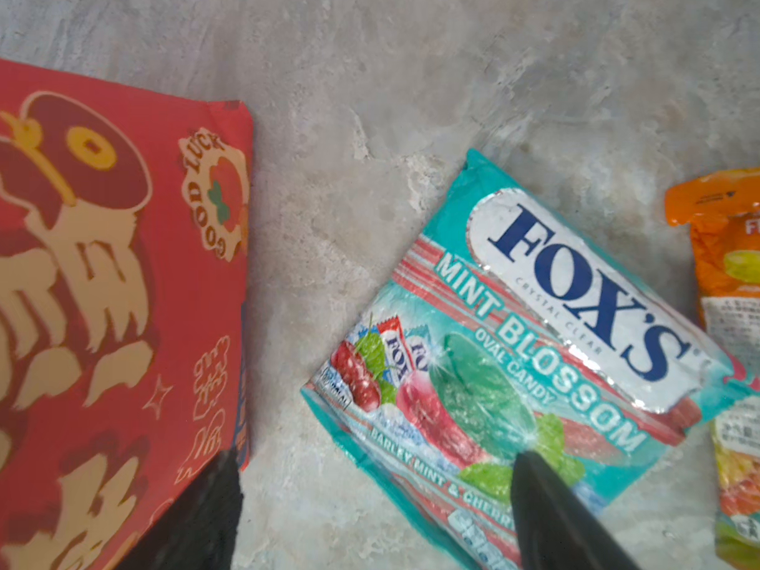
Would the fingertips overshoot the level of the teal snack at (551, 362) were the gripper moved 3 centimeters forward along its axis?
no

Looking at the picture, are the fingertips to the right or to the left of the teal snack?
left

